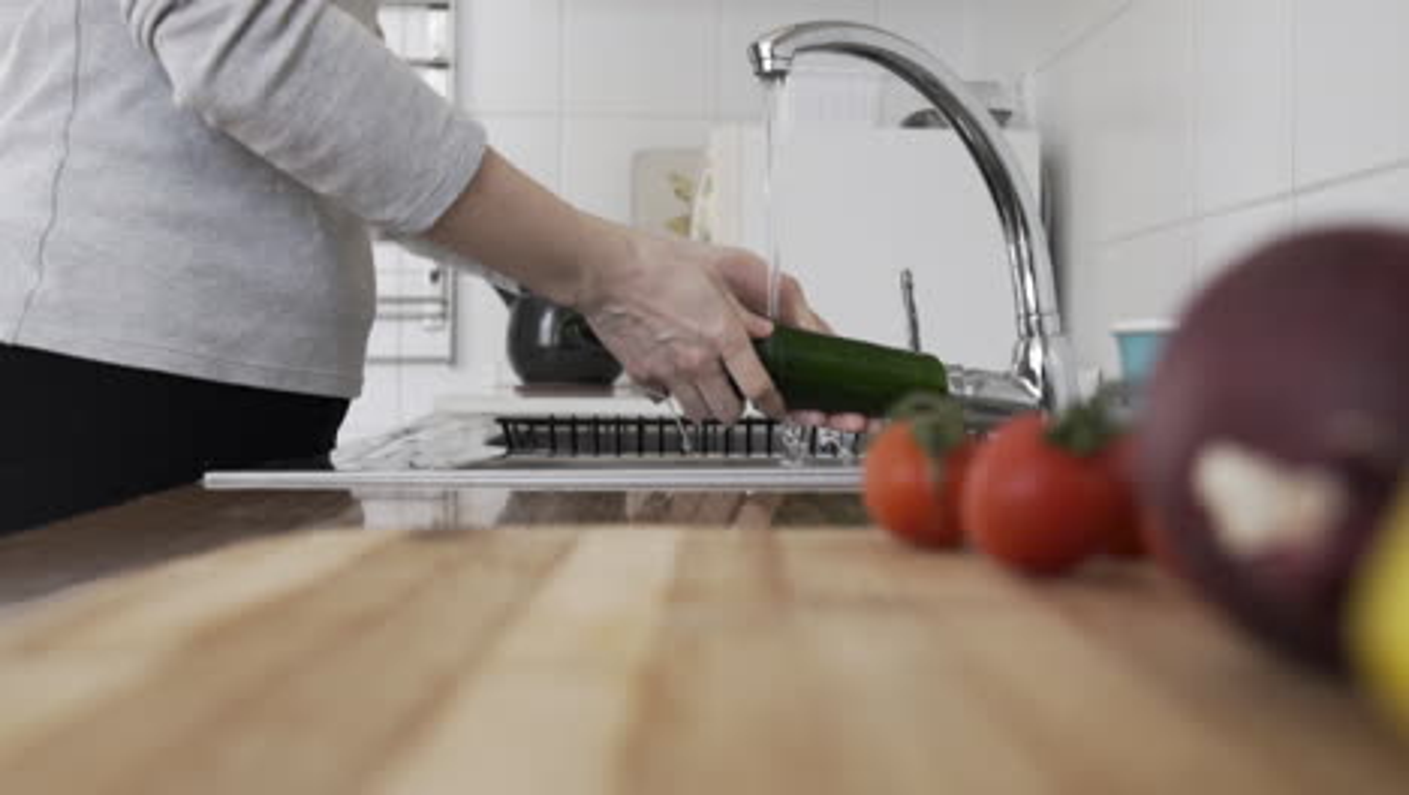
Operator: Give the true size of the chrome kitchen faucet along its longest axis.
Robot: It measures roughly 28 cm.
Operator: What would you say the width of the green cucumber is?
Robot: Just about 4 cm.
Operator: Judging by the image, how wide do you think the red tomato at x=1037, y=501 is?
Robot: Around 6 cm across.
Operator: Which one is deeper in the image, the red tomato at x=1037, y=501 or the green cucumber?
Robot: the green cucumber
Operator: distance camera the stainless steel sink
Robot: 153 cm.
